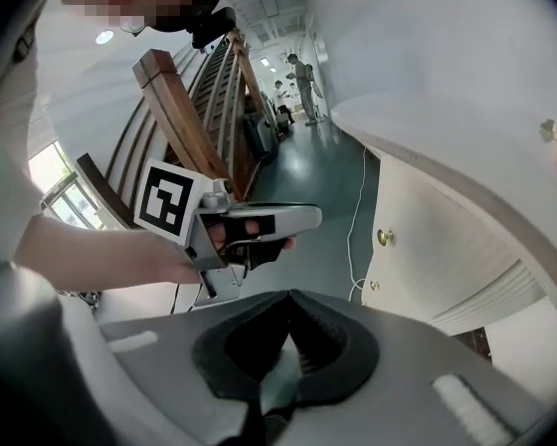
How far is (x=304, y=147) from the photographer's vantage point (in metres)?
2.239

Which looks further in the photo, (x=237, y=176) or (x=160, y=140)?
(x=160, y=140)

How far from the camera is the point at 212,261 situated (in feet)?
0.469

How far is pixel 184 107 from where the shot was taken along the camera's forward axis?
0.591 metres

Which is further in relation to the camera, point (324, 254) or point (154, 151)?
point (154, 151)

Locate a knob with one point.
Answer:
(384, 237)

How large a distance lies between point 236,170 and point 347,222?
1118mm

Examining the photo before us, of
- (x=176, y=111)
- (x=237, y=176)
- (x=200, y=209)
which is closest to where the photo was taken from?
(x=200, y=209)

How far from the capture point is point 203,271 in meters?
0.161

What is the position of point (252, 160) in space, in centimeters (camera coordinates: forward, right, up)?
(188.0, -35.4, 81.5)

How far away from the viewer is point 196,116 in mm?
681

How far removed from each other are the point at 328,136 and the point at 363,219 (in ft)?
6.634

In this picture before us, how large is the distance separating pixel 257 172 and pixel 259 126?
65.4 centimetres

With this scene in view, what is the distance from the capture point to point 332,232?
3.236 feet

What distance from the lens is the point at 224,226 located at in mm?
149

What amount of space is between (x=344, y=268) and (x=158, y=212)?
0.857 metres

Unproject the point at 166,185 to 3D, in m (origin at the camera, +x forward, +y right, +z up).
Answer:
(0.117, -0.101, 0.032)

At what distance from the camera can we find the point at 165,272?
159mm
